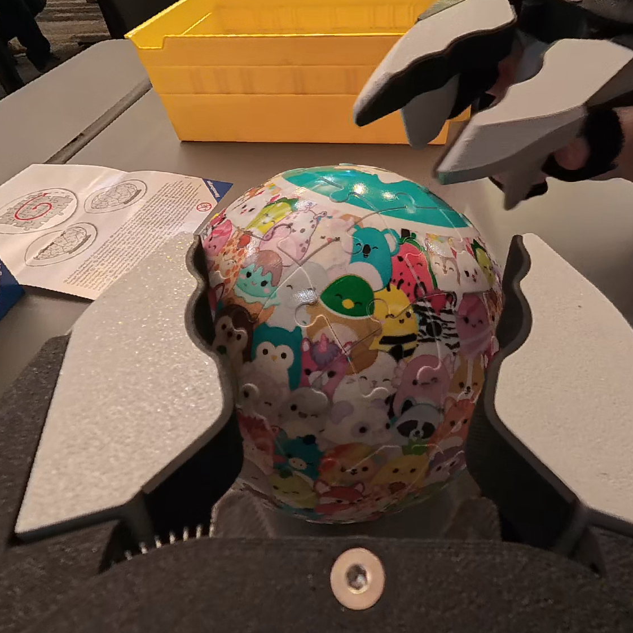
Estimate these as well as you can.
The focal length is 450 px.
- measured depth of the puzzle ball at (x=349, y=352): 11.7 cm
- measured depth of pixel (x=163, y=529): 7.2 cm
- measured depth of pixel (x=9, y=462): 7.2 cm
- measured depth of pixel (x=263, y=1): 50.6 cm
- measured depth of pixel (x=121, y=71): 61.5 cm
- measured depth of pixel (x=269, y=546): 5.7 cm
